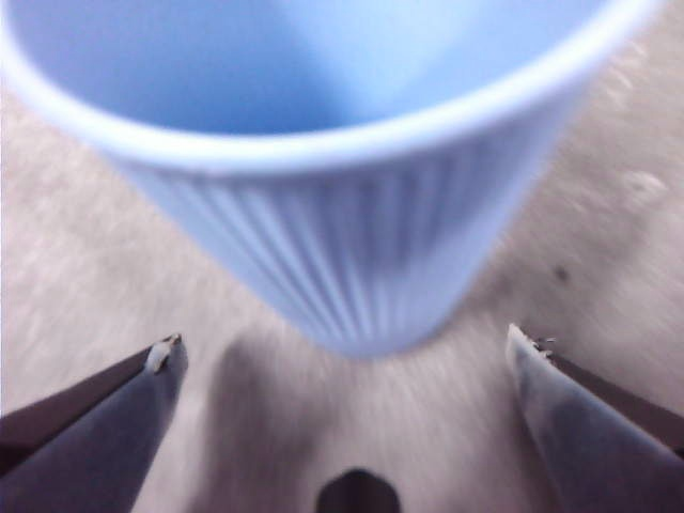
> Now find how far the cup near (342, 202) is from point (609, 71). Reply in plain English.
I get 0.184 m.
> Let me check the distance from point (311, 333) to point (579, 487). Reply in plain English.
0.071 m
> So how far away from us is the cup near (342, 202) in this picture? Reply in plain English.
It's about 0.048 m away.
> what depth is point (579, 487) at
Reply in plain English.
It's about 0.103 m away.
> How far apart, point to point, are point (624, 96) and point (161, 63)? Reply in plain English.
0.164 m or so.
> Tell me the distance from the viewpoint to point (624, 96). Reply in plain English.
0.179 m from the camera.
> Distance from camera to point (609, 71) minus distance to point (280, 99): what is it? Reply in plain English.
By about 0.057 m.
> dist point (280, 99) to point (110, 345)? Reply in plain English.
About 0.092 m, straight-line.
